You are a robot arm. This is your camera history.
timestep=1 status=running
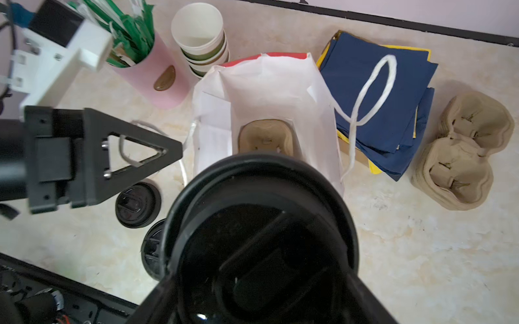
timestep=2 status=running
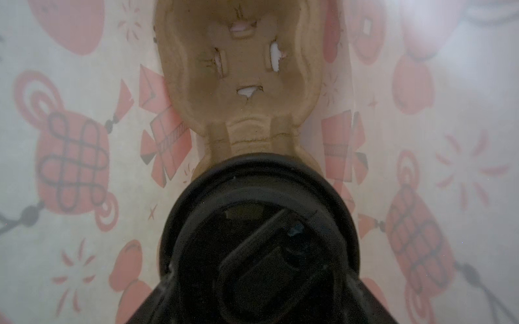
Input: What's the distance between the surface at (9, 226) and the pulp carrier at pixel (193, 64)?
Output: 121 mm
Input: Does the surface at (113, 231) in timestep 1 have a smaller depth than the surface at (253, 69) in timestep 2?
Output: nope
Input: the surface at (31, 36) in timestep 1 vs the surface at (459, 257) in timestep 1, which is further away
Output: the surface at (459, 257) in timestep 1
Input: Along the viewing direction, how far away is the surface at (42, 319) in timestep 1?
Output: 405 mm
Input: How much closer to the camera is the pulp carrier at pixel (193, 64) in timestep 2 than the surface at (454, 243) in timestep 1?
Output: 276 mm
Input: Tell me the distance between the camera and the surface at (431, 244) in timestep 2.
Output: 83 mm
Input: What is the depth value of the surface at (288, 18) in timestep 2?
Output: 139 mm
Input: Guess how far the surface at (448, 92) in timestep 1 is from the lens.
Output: 480 mm
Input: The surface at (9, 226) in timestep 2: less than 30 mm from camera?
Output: nope
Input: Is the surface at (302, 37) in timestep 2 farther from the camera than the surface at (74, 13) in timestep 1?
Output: nope
